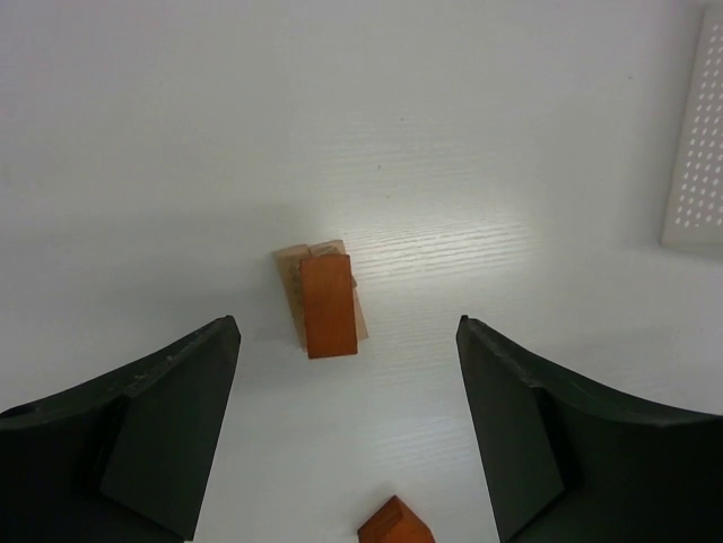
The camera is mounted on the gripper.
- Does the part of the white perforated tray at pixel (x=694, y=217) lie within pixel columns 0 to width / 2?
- No.
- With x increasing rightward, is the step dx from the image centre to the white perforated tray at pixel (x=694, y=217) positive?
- Yes.
